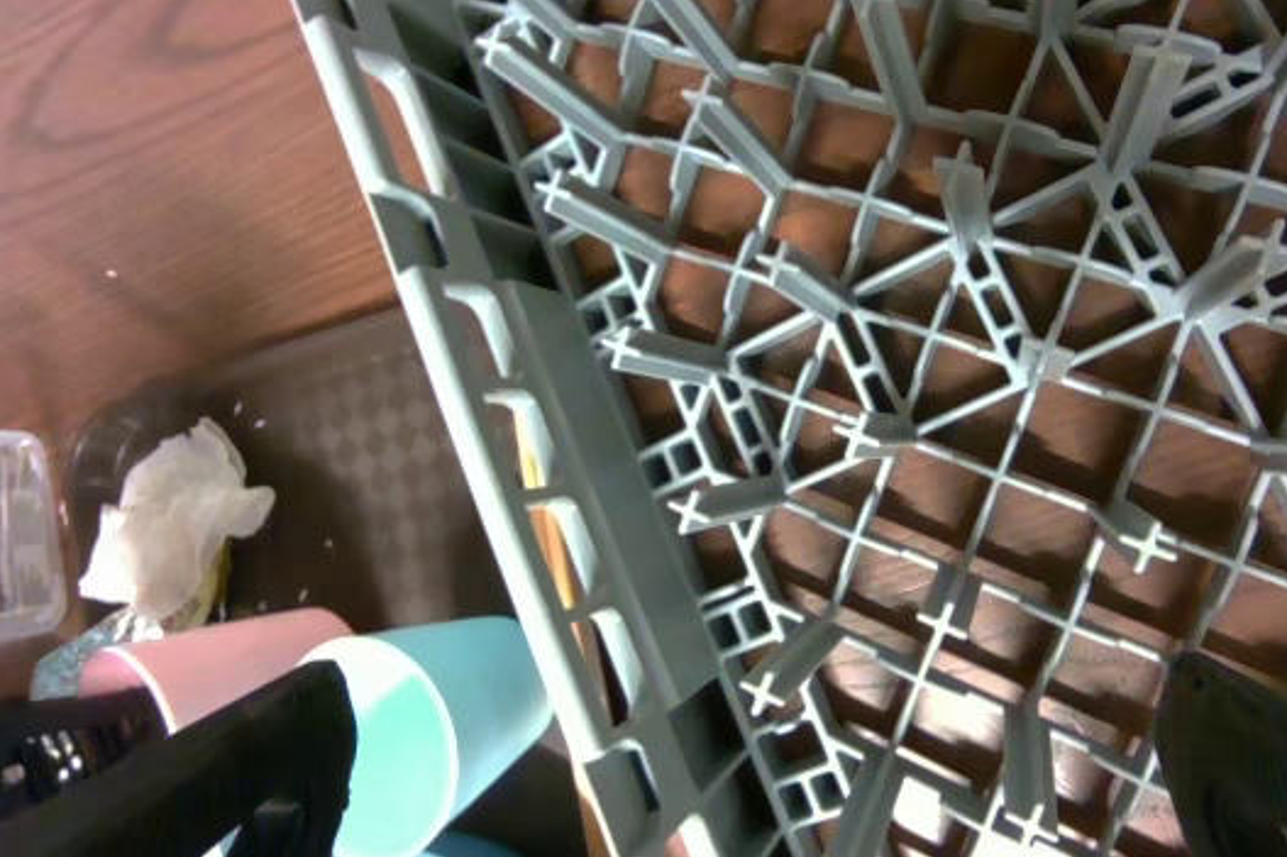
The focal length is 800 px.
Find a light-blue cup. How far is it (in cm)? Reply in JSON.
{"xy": [445, 684], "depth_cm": 26.5}
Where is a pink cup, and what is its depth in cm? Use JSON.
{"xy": [211, 665], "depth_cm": 30.4}
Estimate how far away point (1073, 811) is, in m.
0.27
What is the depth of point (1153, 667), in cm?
25.7
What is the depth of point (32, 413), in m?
0.45
